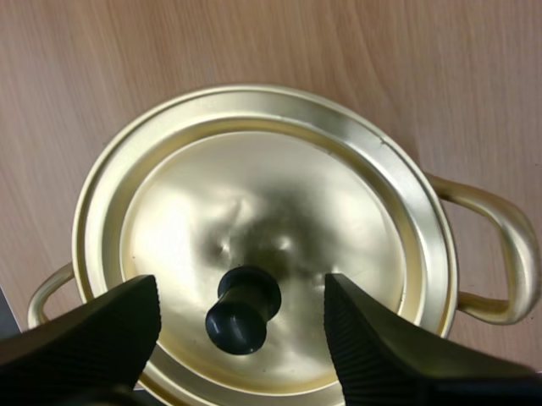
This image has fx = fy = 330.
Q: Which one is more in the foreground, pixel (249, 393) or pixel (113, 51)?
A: pixel (249, 393)
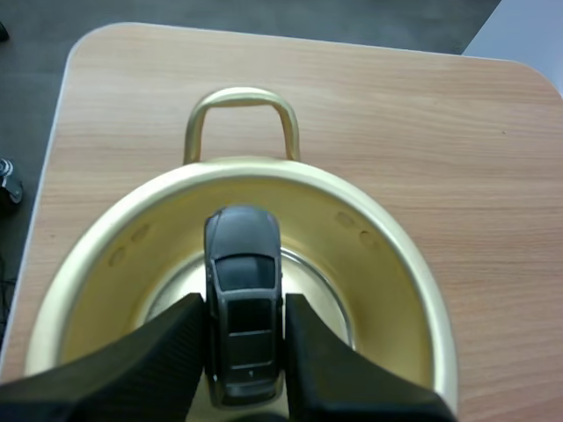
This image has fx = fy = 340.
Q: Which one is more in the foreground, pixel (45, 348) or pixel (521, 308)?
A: pixel (45, 348)
